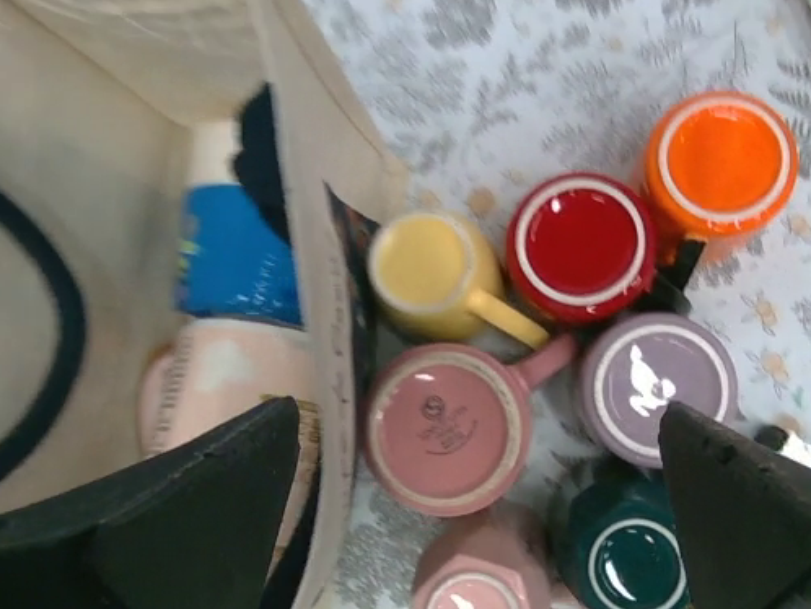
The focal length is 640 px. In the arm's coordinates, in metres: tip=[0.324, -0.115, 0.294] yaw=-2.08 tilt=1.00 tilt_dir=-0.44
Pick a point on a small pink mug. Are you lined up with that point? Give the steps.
Small pink mug: at (486, 595)
Where the gripper would land, going straight down: (509, 415)
Gap right in the image ≈ -0.011 m
Gap up in the image ≈ -0.087 m
Image right, in the arm's axes = (cos(yaw), sin(yaw)) = (cos(-2.08), sin(-2.08)) = (-0.487, -0.873)
Image up, in the arm's axes = (-sin(yaw), cos(yaw)) = (0.873, -0.487)
Move = gap right × image right + gap up × image up = -0.011 × (-0.487, -0.873) + (-0.087) × (0.873, -0.487) = (-0.071, 0.052) m
New position = tip + move = (0.324, -0.115) + (-0.071, 0.052) = (0.253, -0.063) m
Distance to move = √((-0.071)² + 0.052²) = 0.088 m
Lined up (within 0.02 m)? 0.088 ≥ 0.02, so no
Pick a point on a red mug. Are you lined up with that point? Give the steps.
Red mug: at (580, 240)
Where the gripper would land, going straight down: (509, 415)
Gap right in the image ≈ 0.036 m
Gap up in the image ≈ 0.096 m
Image right, in the arm's axes = (cos(yaw), sin(yaw)) = (cos(-2.08), sin(-2.08)) = (-0.487, -0.873)
Image up, in the arm's axes = (-sin(yaw), cos(yaw)) = (0.873, -0.487)
Move = gap right × image right + gap up × image up = 0.036 × (-0.487, -0.873) + 0.096 × (0.873, -0.487) = (0.066, -0.078) m
New position = tip + move = (0.324, -0.115) + (0.066, -0.078) = (0.390, -0.193) m
Distance to move = √(0.066² + (-0.078)²) = 0.102 m
Lined up (within 0.02 m)? 0.102 ≥ 0.02, so no
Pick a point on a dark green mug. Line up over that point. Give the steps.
Dark green mug: at (613, 525)
Where the gripper would land, going straight down: (509, 415)
Gap right in the image ≈ 0.049 m
Gap up in the image ≈ -0.051 m
Image right, in the arm's axes = (cos(yaw), sin(yaw)) = (cos(-2.08), sin(-2.08)) = (-0.487, -0.873)
Image up, in the arm's axes = (-sin(yaw), cos(yaw)) = (0.873, -0.487)
Move = gap right × image right + gap up × image up = 0.049 × (-0.487, -0.873) + (-0.051) × (0.873, -0.487) = (-0.068, -0.018) m
New position = tip + move = (0.324, -0.115) + (-0.068, -0.018) = (0.256, -0.133) m
Distance to move = √((-0.068)² + (-0.018)²) = 0.070 m
Lined up already (within 0.02 m)? 0.070 ≥ 0.02, so no
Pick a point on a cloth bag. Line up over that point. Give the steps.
Cloth bag: at (101, 49)
Where the gripper would land, going straight down: (509, 415)
Gap right in the image ≈ -0.176 m
Gap up in the image ≈ 0.156 m
Image right, in the arm's axes = (cos(yaw), sin(yaw)) = (cos(-2.08), sin(-2.08)) = (-0.487, -0.873)
Image up, in the arm's axes = (-sin(yaw), cos(yaw)) = (0.873, -0.487)
Move = gap right × image right + gap up × image up = -0.176 × (-0.487, -0.873) + 0.156 × (0.873, -0.487) = (0.222, 0.078) m
New position = tip + move = (0.324, -0.115) + (0.222, 0.078) = (0.546, -0.037) m
Distance to move = √(0.222² + 0.078²) = 0.235 m
Lined up already (within 0.02 m)? 0.235 ≥ 0.02, so no
